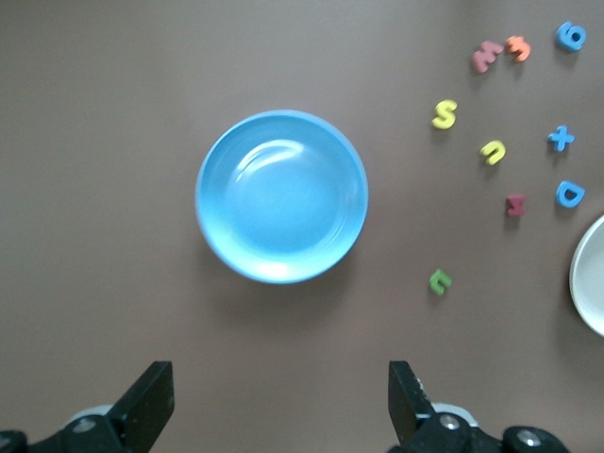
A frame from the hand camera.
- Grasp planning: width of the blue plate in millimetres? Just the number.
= 201
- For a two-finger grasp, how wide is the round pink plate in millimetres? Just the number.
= Round pink plate not found
